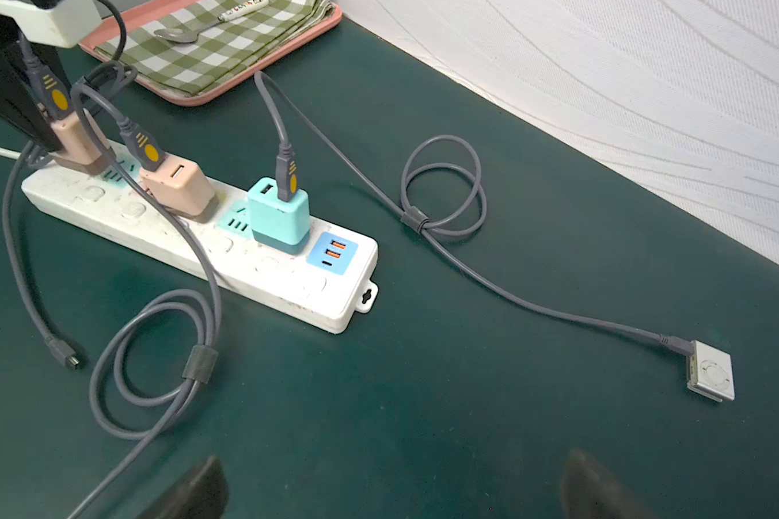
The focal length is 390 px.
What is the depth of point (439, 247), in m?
0.372
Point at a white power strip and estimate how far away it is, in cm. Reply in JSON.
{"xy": [279, 283], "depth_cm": 30.8}
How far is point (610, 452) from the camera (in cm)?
28.6
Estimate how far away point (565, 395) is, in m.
0.309
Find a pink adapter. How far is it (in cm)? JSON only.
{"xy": [80, 147], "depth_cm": 30.4}
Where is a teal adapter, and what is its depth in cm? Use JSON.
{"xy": [279, 214], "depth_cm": 29.4}
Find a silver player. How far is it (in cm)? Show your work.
Location: (711, 371)
Endpoints: (687, 371), (732, 370)
Apparent size = sqrt((732 - 687)^2 + (371 - 370)^2) = 45 px
True size ≈ 3.7 cm
Depth = focal length * true size / apparent size = 390 * 3.7 / 45 = 32.1 cm
